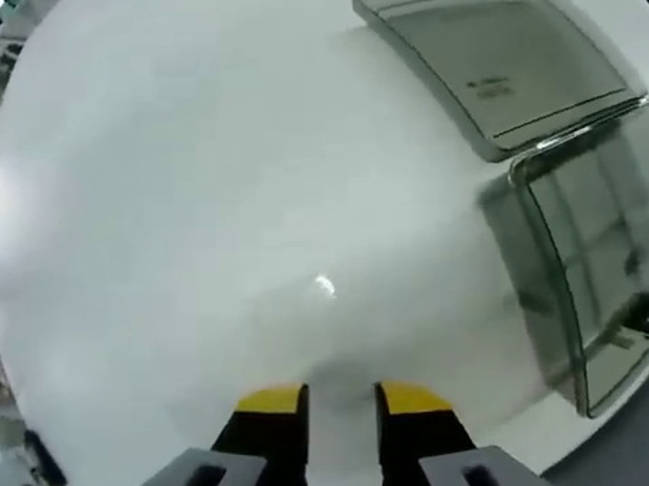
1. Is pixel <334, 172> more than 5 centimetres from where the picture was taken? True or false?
True.
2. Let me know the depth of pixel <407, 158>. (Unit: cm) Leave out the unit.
12.8
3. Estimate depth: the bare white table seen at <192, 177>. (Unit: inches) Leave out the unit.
5.6
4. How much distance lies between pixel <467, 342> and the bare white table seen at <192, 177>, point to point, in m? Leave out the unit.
0.164
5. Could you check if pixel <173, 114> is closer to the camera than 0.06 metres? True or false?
False.
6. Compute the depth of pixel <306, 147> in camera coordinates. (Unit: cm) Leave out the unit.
13.5
